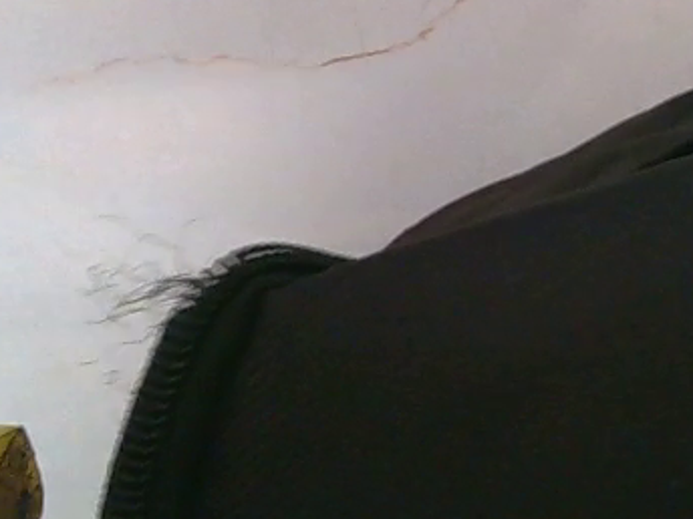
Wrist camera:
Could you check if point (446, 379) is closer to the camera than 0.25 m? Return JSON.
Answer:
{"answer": true}
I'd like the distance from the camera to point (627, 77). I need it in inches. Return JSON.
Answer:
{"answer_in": 10.3}
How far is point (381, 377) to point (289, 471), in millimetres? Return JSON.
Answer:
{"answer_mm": 16}
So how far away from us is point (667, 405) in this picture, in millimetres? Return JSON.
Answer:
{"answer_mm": 102}
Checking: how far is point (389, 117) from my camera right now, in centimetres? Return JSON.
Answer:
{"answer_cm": 26.0}
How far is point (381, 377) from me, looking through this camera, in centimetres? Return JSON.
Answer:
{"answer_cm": 10.2}
